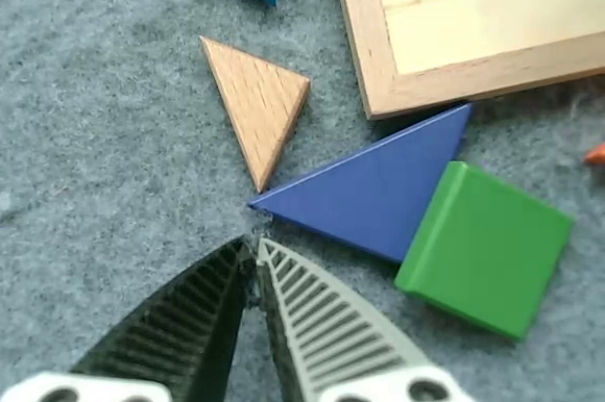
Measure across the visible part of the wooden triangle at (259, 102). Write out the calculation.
Actual size ≈ 2.5 cm
Edge pixels: (227, 115), (309, 84)
Size in the image = √((309 − 227)² + (115 − 84)²) = 88 px
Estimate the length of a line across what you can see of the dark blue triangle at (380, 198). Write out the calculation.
Actual size ≈ 2.9 cm
Edge pixels: (359, 152), (405, 252)
Size in the image = √((405 − 359)² + (252 − 152)²) = 110 px
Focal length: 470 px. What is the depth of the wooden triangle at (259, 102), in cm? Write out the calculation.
Depth = focal length × actual size ÷ size in the image = 470 × 2.5 ÷ 88 = 13.4 cm
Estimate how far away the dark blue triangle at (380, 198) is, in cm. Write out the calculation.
Depth = focal length × actual size ÷ size in the image = 470 × 2.9 ÷ 110 = 12.4 cm
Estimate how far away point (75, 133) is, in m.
0.144
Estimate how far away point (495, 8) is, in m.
0.133
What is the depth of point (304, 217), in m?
0.127
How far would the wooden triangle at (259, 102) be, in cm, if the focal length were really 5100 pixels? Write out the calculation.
Depth = focal length × actual size ÷ size in the image = 5100 × 2.5 ÷ 88 = 144.9 cm
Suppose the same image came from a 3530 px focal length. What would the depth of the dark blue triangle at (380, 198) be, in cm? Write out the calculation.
Depth = focal length × actual size ÷ size in the image = 3530 × 2.9 ÷ 110 = 93.1 cm
